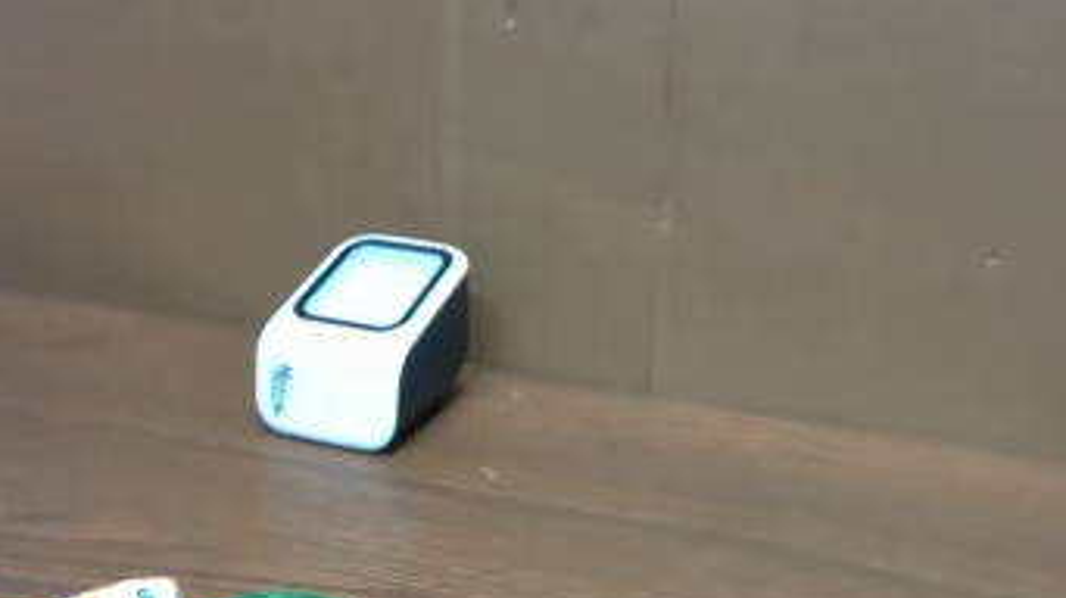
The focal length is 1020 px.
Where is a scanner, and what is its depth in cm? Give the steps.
Position in the image: (363, 341)
Opposite edges: (266, 324), (466, 357)
Span in the image = √((466 - 266)² + (357 - 324)²) = 203 px
Physical span ≈ 11.4 cm
Distance from the camera = focal length · physical span / span in the image = 1020 · 11.4 / 203 = 57.3 cm
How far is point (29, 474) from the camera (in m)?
0.516
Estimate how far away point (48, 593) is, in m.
0.425
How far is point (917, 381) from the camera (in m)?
0.602
